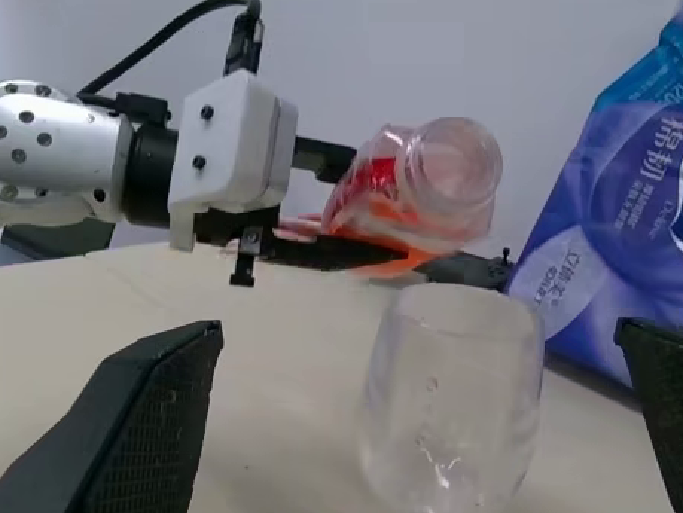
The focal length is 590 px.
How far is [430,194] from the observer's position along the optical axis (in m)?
0.239

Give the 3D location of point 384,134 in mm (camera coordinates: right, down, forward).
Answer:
(19, -52, 253)

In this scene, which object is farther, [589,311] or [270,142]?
[589,311]

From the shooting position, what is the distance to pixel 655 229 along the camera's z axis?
53.2 centimetres

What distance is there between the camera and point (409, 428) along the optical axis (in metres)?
0.225

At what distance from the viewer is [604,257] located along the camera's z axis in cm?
55.4

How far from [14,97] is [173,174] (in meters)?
0.084

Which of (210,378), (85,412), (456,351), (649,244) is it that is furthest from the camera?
(649,244)

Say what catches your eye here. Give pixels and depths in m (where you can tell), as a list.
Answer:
- orange-red drink [372, 214]: 0.261 m
- wine glass [451, 402]

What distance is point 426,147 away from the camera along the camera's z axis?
237 mm

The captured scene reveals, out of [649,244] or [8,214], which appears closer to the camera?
[8,214]

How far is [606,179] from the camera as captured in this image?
0.582m

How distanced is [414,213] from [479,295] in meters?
0.044

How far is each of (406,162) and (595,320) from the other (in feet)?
1.245

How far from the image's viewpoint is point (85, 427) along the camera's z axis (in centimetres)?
6.6

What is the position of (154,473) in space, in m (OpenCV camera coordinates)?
(-0.023, 0.027, 0.072)

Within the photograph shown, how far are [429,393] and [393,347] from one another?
0.074 feet

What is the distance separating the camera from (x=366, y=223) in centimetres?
27.0
